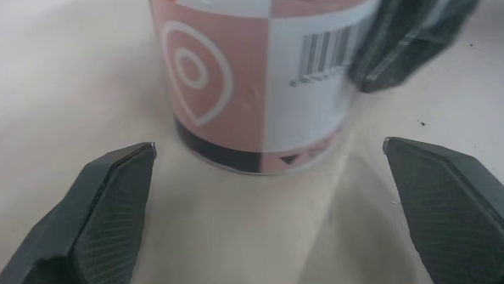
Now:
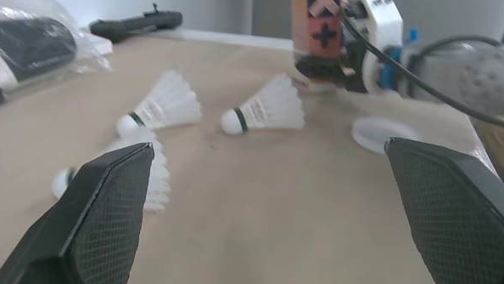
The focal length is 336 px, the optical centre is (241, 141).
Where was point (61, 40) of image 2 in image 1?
out of view
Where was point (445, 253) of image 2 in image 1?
on the gripper
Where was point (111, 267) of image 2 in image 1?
on the gripper
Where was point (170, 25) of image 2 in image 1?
out of view
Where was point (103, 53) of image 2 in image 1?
out of view
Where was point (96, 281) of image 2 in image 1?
on the gripper
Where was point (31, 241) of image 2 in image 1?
on the gripper
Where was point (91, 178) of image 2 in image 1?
on the gripper
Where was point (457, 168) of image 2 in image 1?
on the gripper
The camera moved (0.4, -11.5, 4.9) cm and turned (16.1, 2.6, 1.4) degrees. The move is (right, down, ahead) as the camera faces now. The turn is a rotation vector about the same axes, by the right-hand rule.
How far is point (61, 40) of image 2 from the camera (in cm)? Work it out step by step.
Match in image 1: out of view, so can't triangulate
Estimated depth ≈ 47.9 cm
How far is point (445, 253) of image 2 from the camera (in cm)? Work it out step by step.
Match in image 1: it moves with the camera, so can't triangulate
Estimated depth ≈ 7.1 cm
